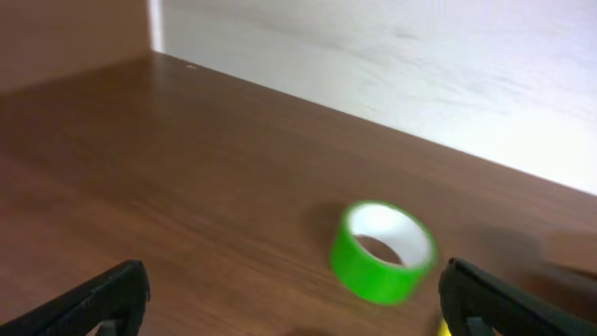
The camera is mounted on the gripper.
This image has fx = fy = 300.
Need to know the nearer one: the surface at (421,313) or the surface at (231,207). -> The surface at (421,313)
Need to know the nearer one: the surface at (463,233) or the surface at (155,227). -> The surface at (155,227)
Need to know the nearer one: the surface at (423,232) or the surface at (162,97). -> The surface at (423,232)
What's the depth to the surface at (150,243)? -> About 0.287 meters
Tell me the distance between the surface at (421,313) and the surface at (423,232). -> About 0.075 meters
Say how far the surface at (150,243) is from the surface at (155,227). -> About 0.020 meters
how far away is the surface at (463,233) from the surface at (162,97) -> About 0.517 meters
